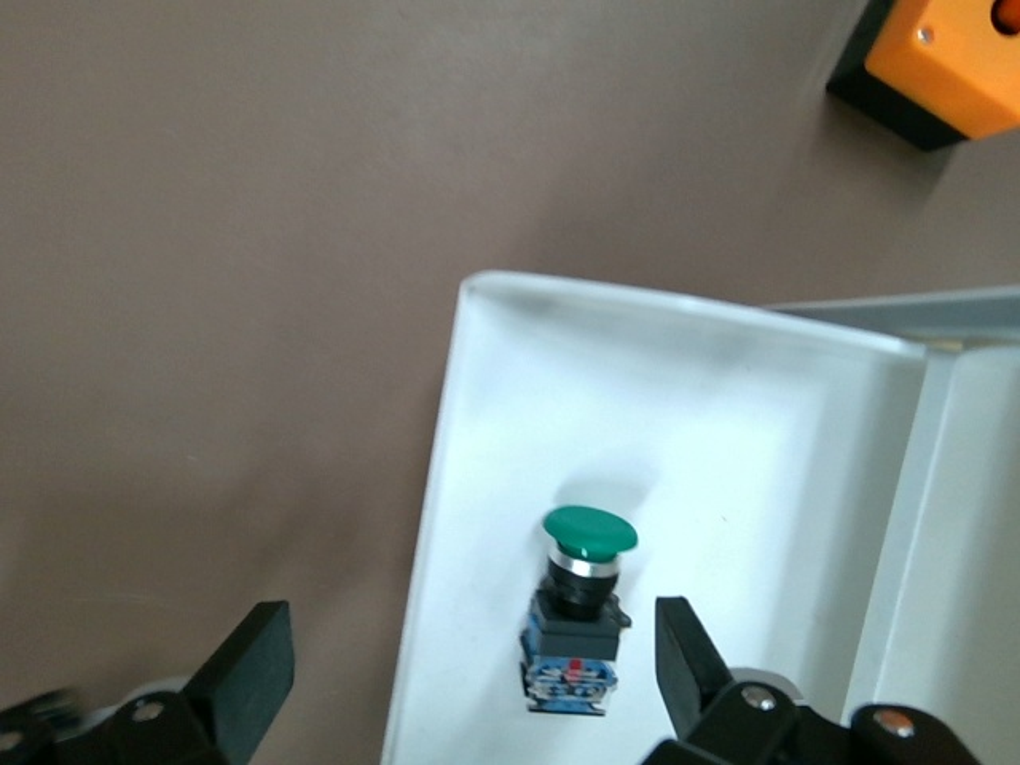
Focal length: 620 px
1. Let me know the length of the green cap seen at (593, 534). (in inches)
around 1.5 in
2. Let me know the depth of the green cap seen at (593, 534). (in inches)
I'd say 9.6 in.
